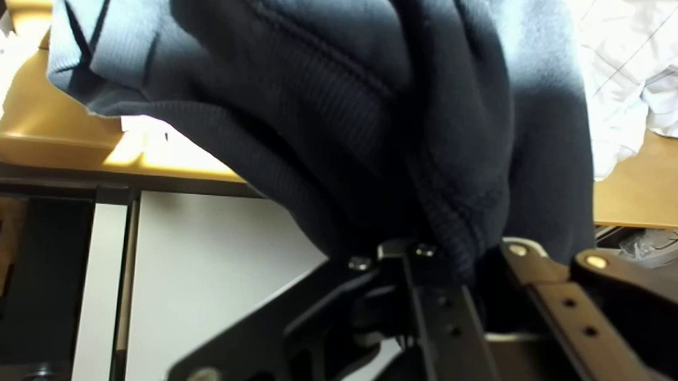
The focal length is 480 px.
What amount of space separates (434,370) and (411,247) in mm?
58

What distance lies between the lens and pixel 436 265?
12.3 cm

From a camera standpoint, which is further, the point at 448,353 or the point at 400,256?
the point at 400,256

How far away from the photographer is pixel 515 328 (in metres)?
0.120

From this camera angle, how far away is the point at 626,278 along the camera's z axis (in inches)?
4.39

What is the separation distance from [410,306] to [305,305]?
0.023 metres

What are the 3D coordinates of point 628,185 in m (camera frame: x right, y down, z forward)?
(0.618, -0.011, 0.987)

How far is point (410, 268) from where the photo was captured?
0.121 m

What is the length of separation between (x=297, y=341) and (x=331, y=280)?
0.070 feet

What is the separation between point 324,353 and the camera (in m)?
0.114

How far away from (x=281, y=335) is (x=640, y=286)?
8.3cm

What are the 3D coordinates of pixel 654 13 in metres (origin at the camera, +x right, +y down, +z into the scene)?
(0.587, -0.330, 0.857)

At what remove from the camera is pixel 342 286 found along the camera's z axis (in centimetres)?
11.3

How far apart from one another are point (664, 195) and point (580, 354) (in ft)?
3.724

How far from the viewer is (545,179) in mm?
145

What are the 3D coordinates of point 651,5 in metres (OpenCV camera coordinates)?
(0.576, -0.342, 0.852)

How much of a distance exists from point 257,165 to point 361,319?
6.3 cm

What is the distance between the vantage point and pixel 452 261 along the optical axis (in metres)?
0.129

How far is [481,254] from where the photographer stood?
0.133 meters
